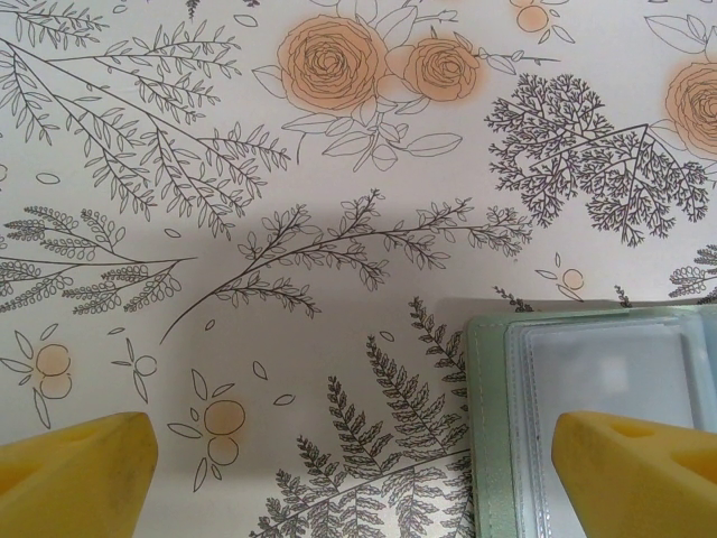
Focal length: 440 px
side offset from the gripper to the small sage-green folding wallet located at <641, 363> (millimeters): right: 92
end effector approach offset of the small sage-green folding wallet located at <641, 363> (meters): 0.048
